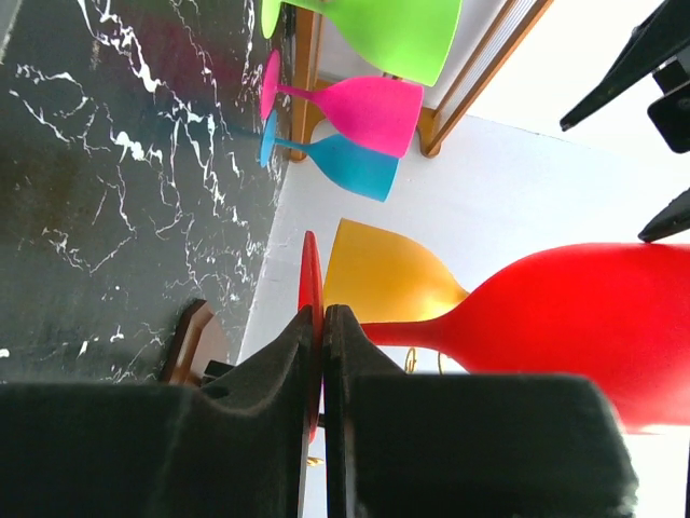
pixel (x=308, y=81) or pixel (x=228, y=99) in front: pixel (x=228, y=99)
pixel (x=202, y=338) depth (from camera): 36.5 cm
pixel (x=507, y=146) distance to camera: 91.8 cm
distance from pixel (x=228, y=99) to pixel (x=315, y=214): 52.4 cm
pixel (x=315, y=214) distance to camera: 85.5 cm
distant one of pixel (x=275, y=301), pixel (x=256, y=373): pixel (x=275, y=301)
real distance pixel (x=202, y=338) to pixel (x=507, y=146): 79.6 cm
